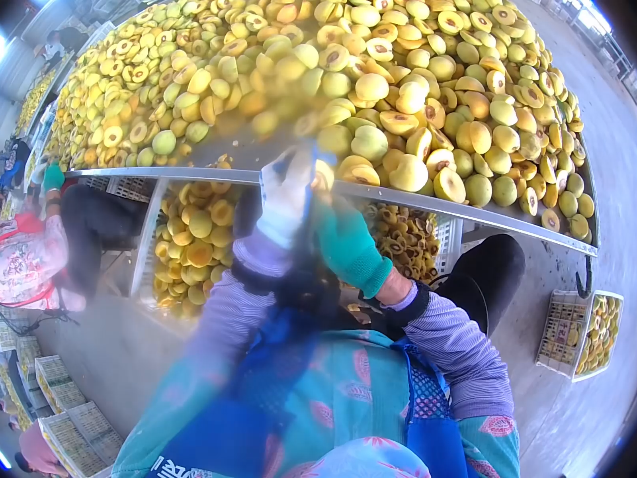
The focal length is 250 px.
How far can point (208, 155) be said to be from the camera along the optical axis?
18.15 inches

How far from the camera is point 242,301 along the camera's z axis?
28.6 cm

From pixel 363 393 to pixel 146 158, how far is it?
61.0cm

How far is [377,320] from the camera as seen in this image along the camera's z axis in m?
0.405

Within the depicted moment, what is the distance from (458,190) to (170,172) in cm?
54.1

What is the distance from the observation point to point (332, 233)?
258 millimetres

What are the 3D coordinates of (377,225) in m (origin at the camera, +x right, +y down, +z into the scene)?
(0.151, -0.033, 0.608)

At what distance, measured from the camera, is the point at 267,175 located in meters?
0.262

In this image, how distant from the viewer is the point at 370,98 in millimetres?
379

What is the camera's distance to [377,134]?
36.5cm

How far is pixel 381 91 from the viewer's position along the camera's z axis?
1.215 feet

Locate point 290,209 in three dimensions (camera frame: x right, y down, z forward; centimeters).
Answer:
(-3.0, -3.2, 25.9)

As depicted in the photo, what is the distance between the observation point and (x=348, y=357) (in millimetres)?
257

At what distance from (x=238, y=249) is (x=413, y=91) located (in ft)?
1.291

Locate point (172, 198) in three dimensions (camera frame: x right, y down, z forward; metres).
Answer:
(-0.438, -0.125, 0.636)

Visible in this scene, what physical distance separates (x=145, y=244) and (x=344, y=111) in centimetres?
65.3
